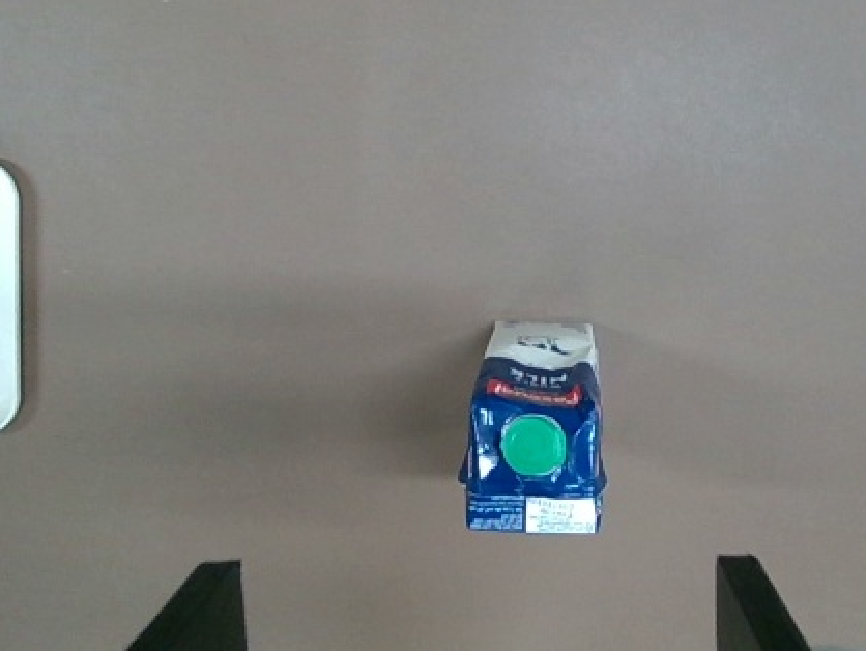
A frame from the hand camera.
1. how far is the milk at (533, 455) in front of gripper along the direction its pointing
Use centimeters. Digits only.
25.2
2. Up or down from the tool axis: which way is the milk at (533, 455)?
down
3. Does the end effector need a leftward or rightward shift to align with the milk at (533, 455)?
right
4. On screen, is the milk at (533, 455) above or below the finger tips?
above
